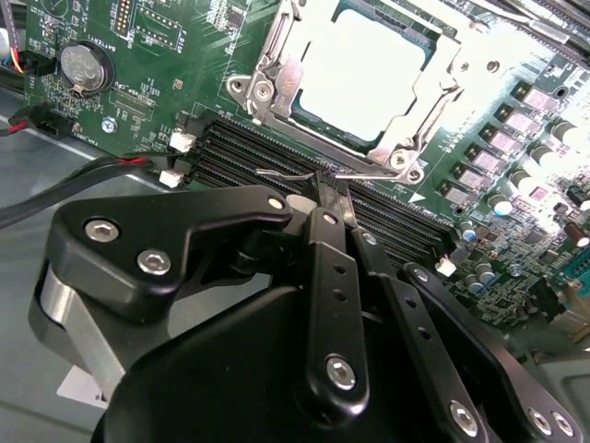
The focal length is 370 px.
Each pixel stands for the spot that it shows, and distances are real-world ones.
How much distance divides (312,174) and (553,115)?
107mm

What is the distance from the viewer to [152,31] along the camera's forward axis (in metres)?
0.157

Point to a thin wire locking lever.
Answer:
(289,177)

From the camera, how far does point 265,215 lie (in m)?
0.107

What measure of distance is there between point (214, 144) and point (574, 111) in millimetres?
161

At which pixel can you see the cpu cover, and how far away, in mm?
(273,72), 155 mm

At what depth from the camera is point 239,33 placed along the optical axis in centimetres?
15.4

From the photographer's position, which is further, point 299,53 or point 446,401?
point 299,53

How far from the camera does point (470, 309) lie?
0.708ft

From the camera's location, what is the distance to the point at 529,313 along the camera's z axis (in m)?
0.213

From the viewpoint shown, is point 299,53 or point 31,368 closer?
point 31,368

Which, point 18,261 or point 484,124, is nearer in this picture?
point 18,261

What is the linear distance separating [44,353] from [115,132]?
115 millimetres

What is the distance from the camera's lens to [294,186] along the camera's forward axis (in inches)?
7.29

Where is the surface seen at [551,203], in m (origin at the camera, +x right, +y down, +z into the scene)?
(0.127, -0.008, 0.178)

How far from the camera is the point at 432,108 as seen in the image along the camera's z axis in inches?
6.14

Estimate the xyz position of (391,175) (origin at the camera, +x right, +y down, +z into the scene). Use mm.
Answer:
(47, -21, 178)

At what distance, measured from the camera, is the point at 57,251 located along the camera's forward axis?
0.233ft
